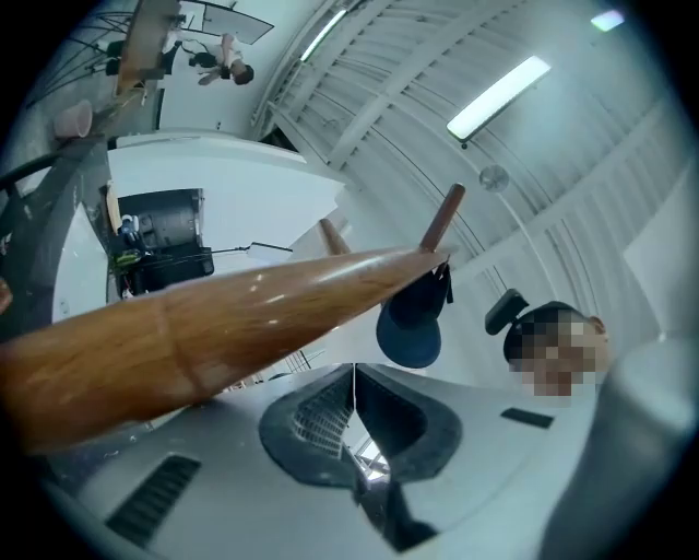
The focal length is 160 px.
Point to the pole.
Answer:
[218,318]

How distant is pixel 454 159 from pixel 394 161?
2.118 ft

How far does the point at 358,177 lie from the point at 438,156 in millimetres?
989

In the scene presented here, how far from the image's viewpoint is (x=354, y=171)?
1.898 metres

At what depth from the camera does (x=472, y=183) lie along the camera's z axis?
3.834 ft

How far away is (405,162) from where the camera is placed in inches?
58.71

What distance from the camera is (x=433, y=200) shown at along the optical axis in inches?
57.23

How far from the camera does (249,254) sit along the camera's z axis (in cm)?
142.5

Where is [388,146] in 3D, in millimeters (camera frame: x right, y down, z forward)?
(366, -1538, 1545)

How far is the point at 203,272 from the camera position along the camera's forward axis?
147.2 cm

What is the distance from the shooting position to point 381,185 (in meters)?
1.740

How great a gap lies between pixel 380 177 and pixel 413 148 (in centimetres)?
48.9

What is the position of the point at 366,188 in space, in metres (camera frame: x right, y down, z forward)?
(0.128, -1.142, 1.869)

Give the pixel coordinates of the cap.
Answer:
(411, 323)

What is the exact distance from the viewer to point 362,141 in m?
1.710
